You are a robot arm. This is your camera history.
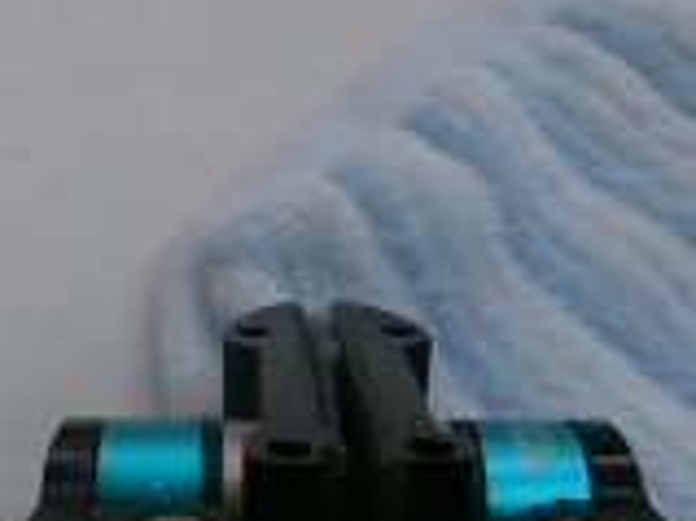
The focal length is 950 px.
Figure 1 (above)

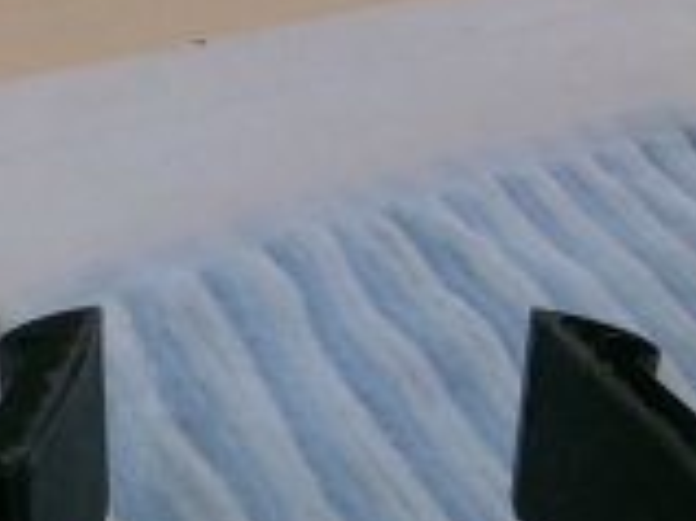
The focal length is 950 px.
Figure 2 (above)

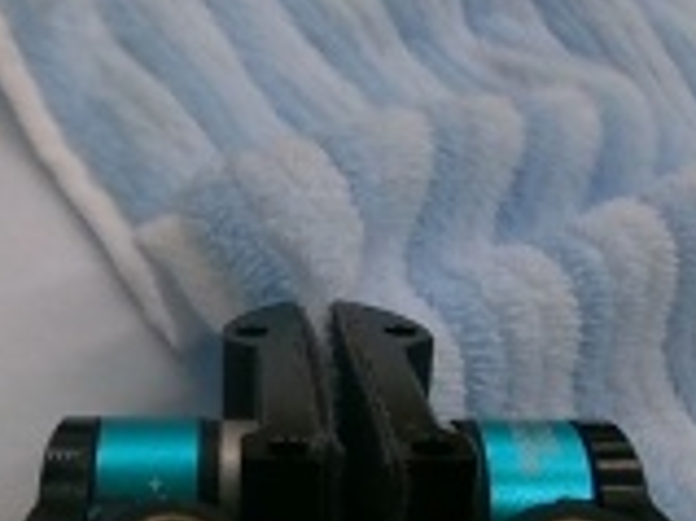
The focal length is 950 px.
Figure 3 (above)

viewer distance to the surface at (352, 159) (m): 0.134
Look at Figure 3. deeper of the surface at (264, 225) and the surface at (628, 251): surface at (628, 251)
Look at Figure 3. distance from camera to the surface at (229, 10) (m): 0.183
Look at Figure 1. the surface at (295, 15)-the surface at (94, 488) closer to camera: surface at (94, 488)
